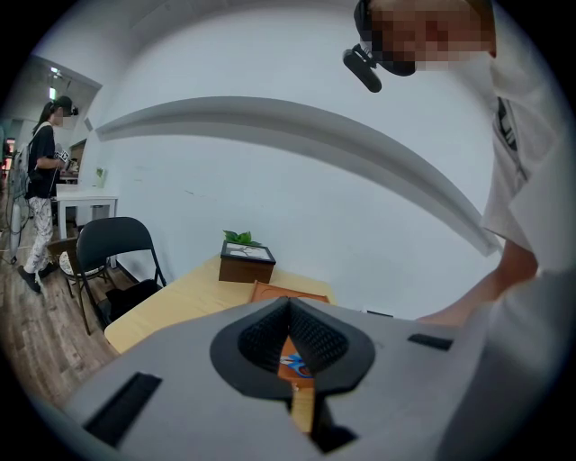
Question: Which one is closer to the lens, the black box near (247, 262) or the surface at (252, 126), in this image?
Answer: the black box near (247, 262)

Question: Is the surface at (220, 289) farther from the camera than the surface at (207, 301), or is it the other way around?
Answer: the surface at (220, 289)

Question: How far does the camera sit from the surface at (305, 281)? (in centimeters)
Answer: 67.2 cm

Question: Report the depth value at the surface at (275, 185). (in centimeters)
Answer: 65.6 cm

